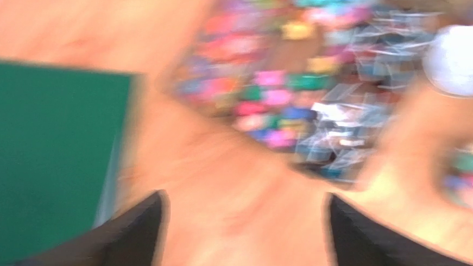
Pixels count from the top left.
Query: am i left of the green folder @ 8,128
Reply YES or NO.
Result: NO
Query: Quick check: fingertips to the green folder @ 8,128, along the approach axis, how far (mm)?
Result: 207
